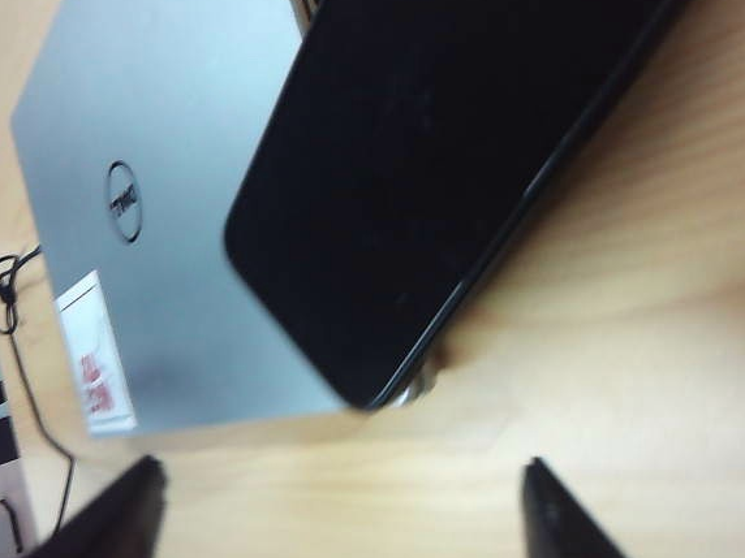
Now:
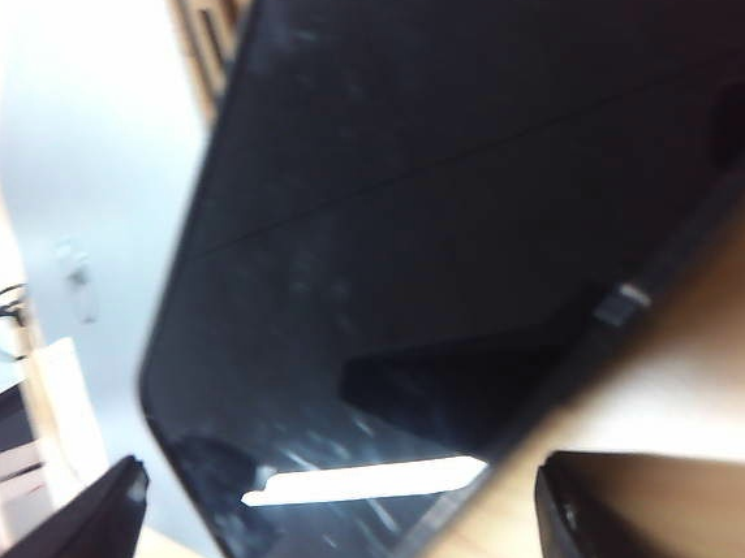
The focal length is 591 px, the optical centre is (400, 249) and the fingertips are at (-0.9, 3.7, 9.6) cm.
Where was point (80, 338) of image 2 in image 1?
[113, 264]
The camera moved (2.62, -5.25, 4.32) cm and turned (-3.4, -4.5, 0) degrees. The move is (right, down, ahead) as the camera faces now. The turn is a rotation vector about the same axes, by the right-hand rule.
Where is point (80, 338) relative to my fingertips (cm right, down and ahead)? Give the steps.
Match in image 1: (113, 264)
Lens distortion: small
Without the rotation = (113, 264) rotated by (3.4, 4.5, 0) degrees = (168, 229)
Shift in y = 229 − 338 = -109 px
Pixels from centre = 229 − 249 = -20 px
Depth = (focal length × move down − pixels from centre × move ahead) / shift = (591 × (-5.25) − (-20) × 4.32) / (-109) = (-3102.75 − (-86.4)) / (-109) = -3016.35 / (-109) = 27.7 cm
Right of the camera = (x − centre x) × depth / focal length = (80 − 400) × 27.7 / 591 = -15.0 cm
Down from the camera = (y − centre y) × depth / focal length = (338 − 249) × 27.7 / 591 = 4.2 cm
Offset = (right, down, depth) − fingertips = (-15.0, 4.2, 27.7) − (-0.9, 3.7, 9.6) = (-14.1, 0.5, 18.1) cm
Is that point where the fingertips would close? no
